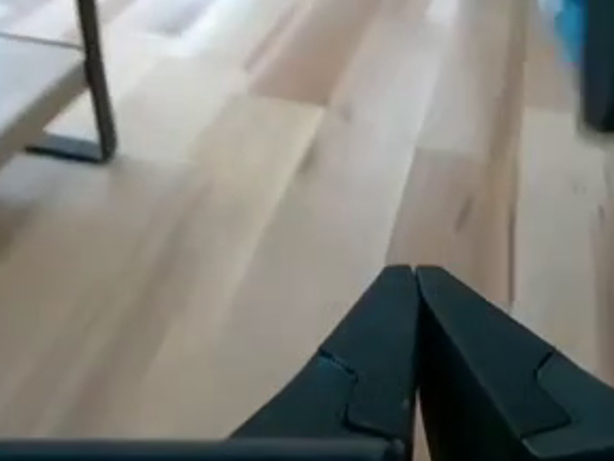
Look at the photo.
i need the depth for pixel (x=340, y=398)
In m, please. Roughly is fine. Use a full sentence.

Relative to the camera, pixel (x=340, y=398) sits at a depth of 0.07 metres.

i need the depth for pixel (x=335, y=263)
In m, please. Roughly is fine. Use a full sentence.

Relative to the camera, pixel (x=335, y=263) sits at a depth of 0.24 metres.

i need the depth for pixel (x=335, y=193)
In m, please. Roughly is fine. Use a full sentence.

Relative to the camera, pixel (x=335, y=193) sits at a depth of 0.27 metres.

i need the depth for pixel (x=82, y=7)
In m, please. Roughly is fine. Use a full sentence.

Relative to the camera, pixel (x=82, y=7) sits at a depth of 0.24 metres.

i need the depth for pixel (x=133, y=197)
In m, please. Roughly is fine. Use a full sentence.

Relative to the camera, pixel (x=133, y=197) sits at a depth of 0.26 metres.

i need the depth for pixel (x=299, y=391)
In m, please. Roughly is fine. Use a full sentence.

Relative to the camera, pixel (x=299, y=391) sits at a depth of 0.07 metres.

